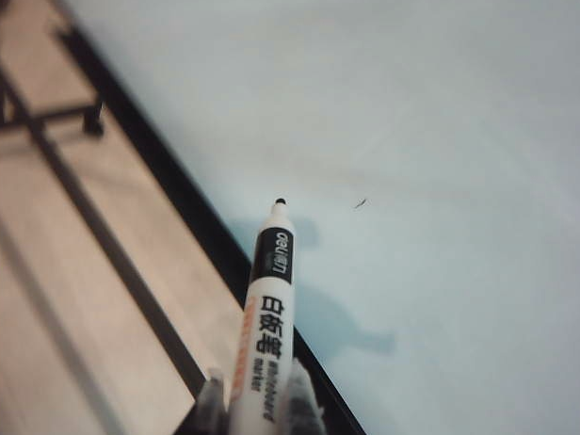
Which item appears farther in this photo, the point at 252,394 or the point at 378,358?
the point at 378,358

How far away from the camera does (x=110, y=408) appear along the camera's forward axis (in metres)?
0.351

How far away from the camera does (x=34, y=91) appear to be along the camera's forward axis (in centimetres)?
47.7

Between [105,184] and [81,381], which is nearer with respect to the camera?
[81,381]

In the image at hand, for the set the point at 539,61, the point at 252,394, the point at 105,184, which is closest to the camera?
the point at 252,394

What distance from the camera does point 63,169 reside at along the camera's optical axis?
44.2 cm

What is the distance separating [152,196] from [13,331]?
180mm

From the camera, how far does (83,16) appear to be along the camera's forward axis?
1.777 ft

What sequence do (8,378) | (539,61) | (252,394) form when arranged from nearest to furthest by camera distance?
(252,394) < (8,378) < (539,61)

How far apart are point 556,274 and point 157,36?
0.526m

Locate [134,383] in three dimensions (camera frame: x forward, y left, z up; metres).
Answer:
(0.366, 0.132, -0.141)

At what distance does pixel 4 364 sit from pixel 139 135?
0.888ft

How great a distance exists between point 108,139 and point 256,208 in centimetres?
20.0

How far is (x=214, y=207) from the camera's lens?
467 millimetres

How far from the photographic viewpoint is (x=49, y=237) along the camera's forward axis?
401 mm

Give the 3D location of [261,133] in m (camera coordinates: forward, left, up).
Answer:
(0.442, 0.030, 0.087)

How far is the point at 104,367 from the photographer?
1.199ft

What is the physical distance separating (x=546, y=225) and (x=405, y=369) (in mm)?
299

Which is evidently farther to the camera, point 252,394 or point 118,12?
point 118,12

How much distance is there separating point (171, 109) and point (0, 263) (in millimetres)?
220

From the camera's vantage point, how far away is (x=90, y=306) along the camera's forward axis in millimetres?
385

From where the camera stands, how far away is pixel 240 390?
89mm

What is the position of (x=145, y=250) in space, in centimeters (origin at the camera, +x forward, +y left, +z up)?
(43.1, 14.5, -3.3)
